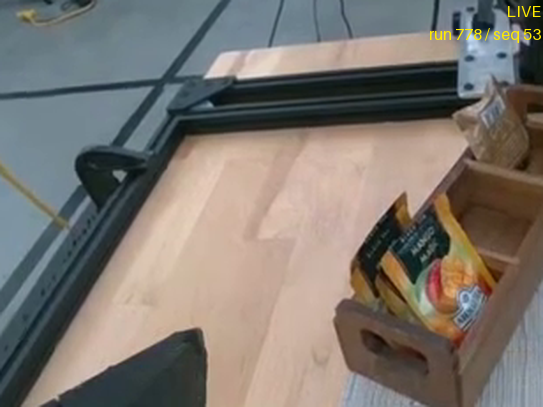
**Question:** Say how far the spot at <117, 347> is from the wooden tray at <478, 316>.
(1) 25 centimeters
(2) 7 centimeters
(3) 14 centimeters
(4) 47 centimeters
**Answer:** 1

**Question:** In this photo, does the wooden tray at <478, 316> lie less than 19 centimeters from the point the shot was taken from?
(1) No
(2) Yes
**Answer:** 1

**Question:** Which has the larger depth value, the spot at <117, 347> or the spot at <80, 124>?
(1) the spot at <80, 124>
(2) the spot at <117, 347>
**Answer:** 1

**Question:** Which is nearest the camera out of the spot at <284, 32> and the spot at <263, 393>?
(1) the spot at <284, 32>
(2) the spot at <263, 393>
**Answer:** 2

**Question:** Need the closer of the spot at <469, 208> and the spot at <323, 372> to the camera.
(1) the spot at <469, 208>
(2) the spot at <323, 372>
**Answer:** 2

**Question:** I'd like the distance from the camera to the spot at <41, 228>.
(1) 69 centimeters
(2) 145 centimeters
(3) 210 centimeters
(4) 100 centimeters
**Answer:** 3

